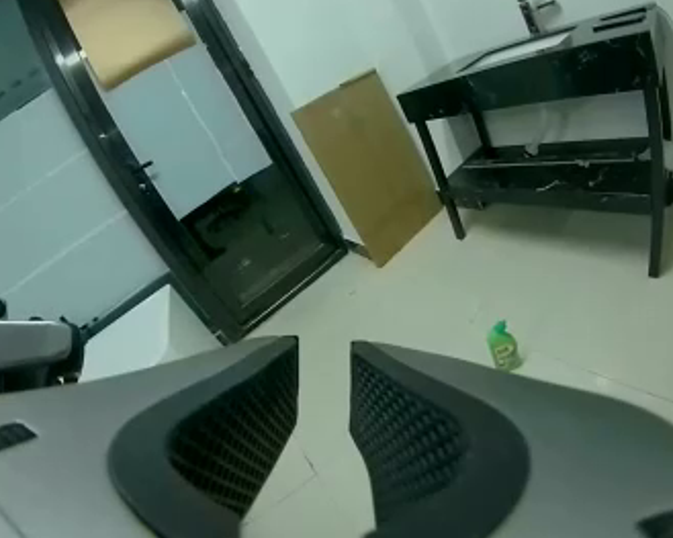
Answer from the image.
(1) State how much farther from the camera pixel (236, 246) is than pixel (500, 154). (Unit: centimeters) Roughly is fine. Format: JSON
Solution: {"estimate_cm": 42}
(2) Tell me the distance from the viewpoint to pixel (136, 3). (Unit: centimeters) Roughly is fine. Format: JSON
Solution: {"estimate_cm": 107}
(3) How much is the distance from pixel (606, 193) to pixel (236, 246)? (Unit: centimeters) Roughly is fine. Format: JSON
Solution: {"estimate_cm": 175}
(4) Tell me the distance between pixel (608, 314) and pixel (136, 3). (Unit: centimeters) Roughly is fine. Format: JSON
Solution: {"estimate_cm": 253}
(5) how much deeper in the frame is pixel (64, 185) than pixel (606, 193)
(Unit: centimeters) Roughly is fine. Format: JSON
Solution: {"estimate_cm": 43}
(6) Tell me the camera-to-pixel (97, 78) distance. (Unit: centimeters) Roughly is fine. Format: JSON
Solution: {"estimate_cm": 113}
